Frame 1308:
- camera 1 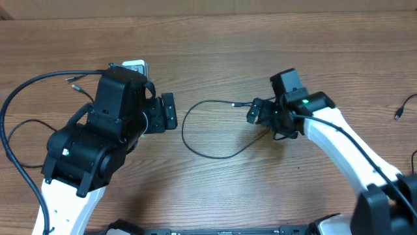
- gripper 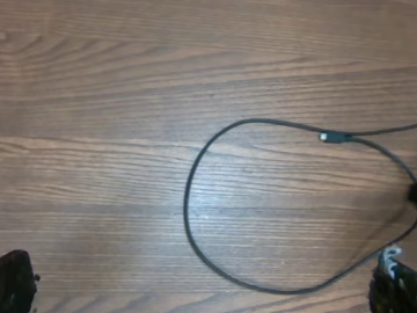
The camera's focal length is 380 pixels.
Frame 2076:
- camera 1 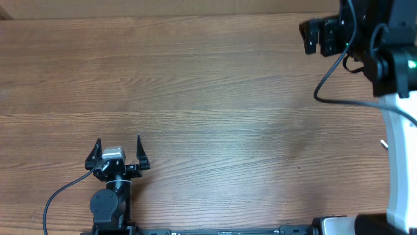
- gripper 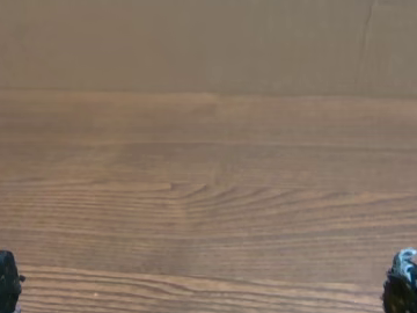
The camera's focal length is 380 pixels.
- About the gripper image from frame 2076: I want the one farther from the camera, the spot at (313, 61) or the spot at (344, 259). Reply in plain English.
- The spot at (313, 61) is further.
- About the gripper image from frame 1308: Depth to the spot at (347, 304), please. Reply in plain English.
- Close to 42.6 centimeters.
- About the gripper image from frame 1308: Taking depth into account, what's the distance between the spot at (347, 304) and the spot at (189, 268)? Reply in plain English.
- I get 18.2 centimeters.
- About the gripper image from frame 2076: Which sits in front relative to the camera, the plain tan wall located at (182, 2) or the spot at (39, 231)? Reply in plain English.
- The spot at (39, 231) is closest.
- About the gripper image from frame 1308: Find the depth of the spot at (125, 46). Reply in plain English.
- It's 44.4 centimeters away.
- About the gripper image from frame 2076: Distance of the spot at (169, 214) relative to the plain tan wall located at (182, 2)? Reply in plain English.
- About 34.3 centimeters apart.
